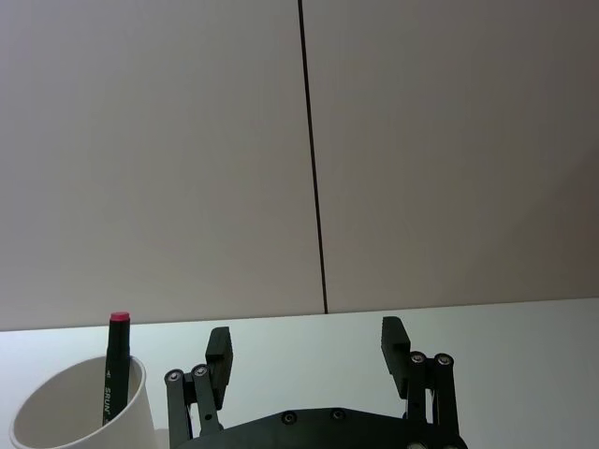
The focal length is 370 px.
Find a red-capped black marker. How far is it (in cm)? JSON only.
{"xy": [114, 368], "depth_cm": 28.8}
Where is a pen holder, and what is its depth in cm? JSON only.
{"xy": [79, 412], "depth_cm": 30.5}
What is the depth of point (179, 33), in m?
0.384
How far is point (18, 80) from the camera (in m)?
0.411
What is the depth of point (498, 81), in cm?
38.1
